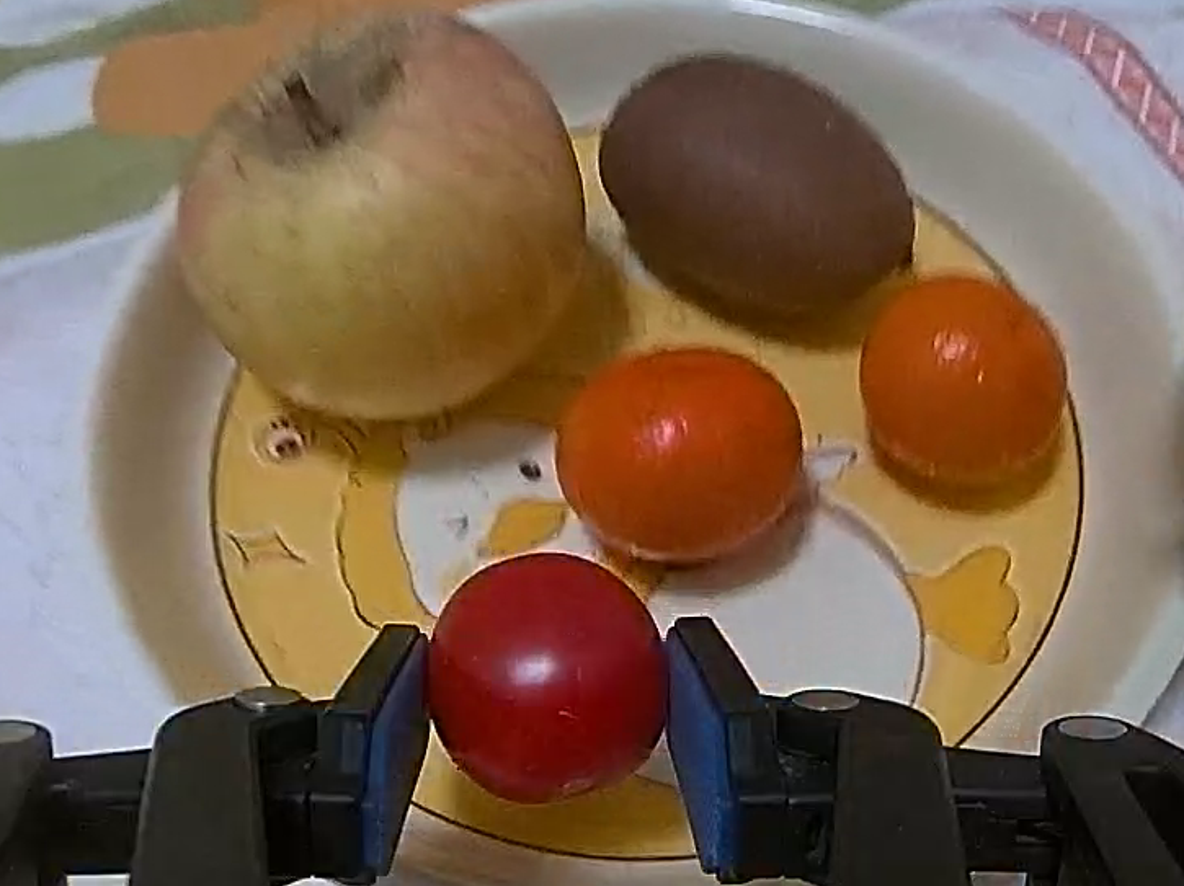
**If someone meant to list the small red tomato located at [549, 700] and the brown kiwi from right to left but mistakenly went left to right, which would they name first, the small red tomato located at [549, 700] or the brown kiwi?**
The small red tomato

**Project the centers of the yellow-pink apple and the brown kiwi onto the image's horizontal axis. Which end of the resulting interval, left or right, comes from the yellow-pink apple?**
Left

